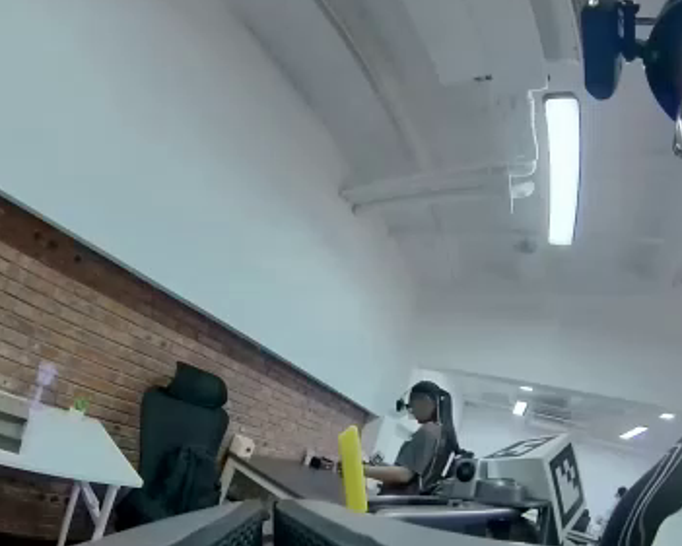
what depth is the spot at pixel (274,346) at
Answer: 5.3 ft
Could you check if the spot at pixel (510,218) is closer to the camera than 3 ft?
Answer: no
What is the distance between the camera and the spot at pixel (377,440)?
Answer: 9.0 ft
How much further from the camera does the spot at pixel (201,146) appear to be than the spot at pixel (203,486)?
Answer: 1.3 ft
Roughly how far is the spot at pixel (88,319) from the spot at pixel (88,469) in the actual scene?
Answer: 2.2 ft
